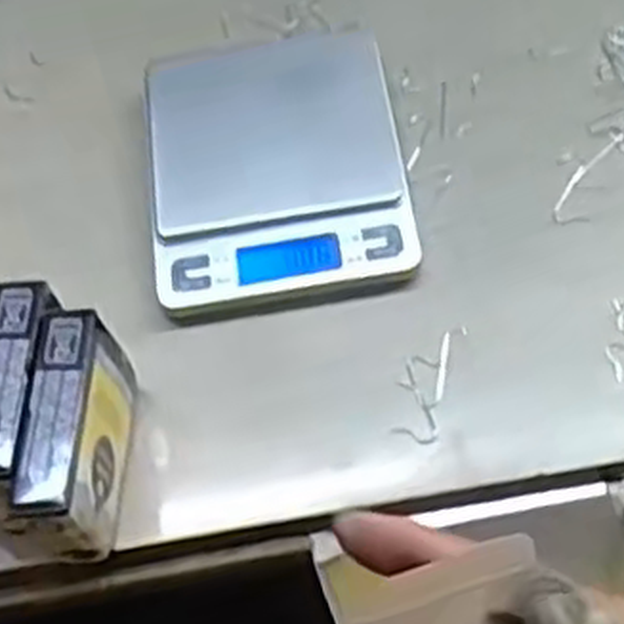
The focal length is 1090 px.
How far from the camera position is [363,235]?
43.2 centimetres

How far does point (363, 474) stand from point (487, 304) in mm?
85

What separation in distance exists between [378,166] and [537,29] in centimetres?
11.2

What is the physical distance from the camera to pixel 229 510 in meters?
0.396

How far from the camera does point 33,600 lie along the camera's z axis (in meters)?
0.405

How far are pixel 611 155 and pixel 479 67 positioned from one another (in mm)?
76

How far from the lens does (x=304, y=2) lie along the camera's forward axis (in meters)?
0.520

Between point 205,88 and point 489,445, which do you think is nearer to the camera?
point 489,445

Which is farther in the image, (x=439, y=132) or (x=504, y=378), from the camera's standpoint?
(x=439, y=132)

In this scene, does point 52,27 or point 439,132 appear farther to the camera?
point 52,27

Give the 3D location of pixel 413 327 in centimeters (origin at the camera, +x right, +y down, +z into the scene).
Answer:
(3.9, 0.6, 42.1)

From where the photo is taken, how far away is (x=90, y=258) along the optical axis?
17.88 inches

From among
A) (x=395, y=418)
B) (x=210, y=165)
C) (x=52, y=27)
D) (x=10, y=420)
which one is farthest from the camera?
(x=52, y=27)

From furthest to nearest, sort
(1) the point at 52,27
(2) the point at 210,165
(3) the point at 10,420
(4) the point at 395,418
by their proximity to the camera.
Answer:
(1) the point at 52,27
(2) the point at 210,165
(4) the point at 395,418
(3) the point at 10,420

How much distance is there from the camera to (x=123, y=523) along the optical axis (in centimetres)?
39.3

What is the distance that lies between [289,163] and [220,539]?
0.520ft

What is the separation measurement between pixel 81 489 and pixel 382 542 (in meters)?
0.123

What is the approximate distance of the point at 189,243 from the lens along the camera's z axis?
1.439 feet

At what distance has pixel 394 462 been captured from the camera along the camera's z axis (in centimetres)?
39.6

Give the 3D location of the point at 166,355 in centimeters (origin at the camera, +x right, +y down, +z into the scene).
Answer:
(-5.6, 1.7, 42.8)

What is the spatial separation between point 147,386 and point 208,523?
61mm

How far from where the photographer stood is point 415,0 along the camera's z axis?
0.511 m

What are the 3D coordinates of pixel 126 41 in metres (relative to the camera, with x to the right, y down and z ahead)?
(-0.087, -0.127, 0.517)
